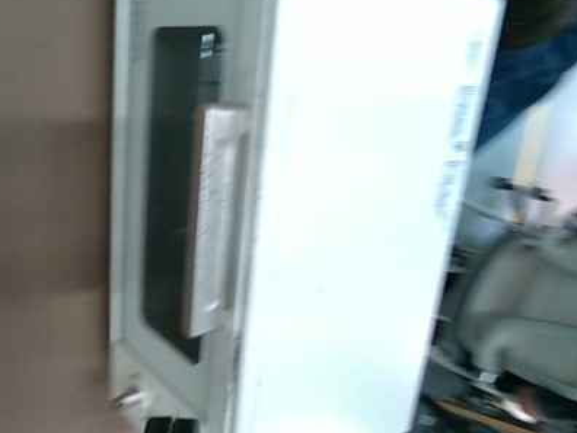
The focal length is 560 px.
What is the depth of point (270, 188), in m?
0.31
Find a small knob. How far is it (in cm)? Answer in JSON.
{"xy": [126, 397], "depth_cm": 45.4}
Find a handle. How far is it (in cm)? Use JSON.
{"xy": [212, 222], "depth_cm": 31.2}
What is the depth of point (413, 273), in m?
0.42
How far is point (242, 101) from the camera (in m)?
0.31
